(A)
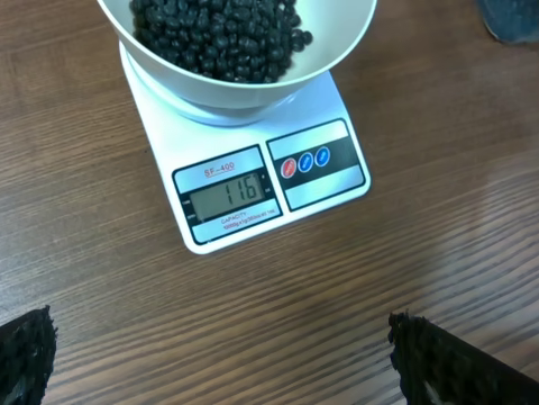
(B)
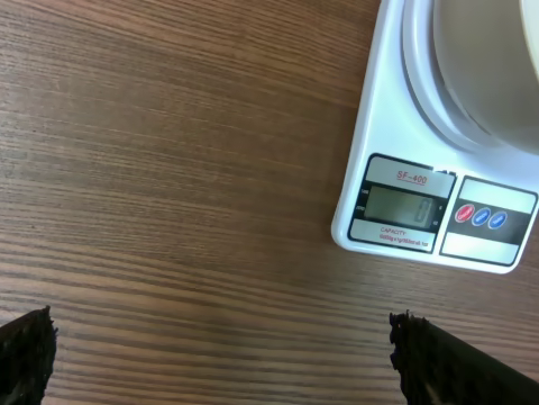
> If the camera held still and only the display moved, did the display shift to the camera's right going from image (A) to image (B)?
yes
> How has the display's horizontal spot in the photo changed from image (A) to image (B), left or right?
right
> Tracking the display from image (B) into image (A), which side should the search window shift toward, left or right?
left
